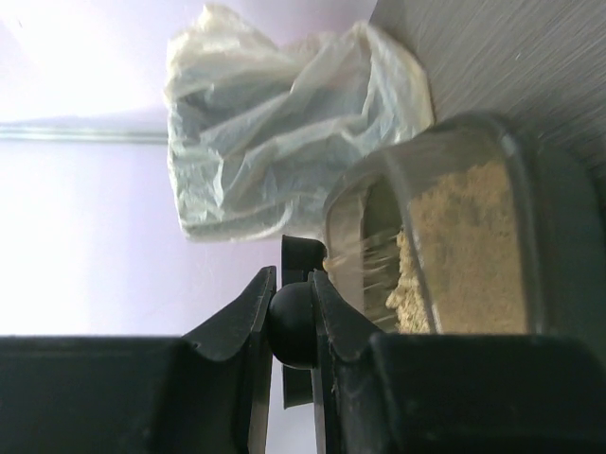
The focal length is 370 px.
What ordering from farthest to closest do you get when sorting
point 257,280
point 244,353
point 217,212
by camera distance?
point 217,212 → point 257,280 → point 244,353

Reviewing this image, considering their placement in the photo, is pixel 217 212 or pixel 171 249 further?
pixel 171 249

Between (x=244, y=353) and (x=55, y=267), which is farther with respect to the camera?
(x=55, y=267)

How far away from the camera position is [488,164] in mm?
184

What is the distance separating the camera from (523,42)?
0.25 meters

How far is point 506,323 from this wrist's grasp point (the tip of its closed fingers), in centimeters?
10.5

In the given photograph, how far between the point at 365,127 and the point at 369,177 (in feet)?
0.55

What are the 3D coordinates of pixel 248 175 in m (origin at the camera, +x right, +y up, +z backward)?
(-0.053, 0.061, -0.403)

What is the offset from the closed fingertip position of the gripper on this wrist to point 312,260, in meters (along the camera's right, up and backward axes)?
(0.011, 0.001, -0.064)

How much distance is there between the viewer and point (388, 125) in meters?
0.38

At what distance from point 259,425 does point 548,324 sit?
14.7 cm

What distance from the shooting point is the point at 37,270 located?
0.87m

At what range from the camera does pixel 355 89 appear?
17.01 inches

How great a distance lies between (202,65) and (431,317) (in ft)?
1.20

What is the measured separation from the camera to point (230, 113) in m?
0.42

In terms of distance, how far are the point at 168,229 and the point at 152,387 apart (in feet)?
3.13

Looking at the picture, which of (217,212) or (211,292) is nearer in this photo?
(217,212)

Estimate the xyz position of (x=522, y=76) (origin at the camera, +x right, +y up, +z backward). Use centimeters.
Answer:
(15.4, 10.7, -25.3)

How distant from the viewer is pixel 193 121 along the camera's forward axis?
40.2 centimetres

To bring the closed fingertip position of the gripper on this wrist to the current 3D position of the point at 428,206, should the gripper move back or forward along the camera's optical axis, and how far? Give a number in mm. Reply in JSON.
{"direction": "forward", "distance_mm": 34}

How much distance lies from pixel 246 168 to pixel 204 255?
57.6 centimetres

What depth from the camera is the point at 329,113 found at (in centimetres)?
42.3

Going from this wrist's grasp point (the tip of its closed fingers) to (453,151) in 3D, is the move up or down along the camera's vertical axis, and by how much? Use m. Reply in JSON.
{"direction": "up", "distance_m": 0.059}

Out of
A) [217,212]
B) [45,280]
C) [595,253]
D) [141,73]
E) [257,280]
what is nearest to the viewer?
[257,280]

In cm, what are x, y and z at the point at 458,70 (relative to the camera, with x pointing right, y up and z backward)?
(14.4, 14.4, -33.0)

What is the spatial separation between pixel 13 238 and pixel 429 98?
97.3 centimetres

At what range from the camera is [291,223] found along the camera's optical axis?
0.48 m
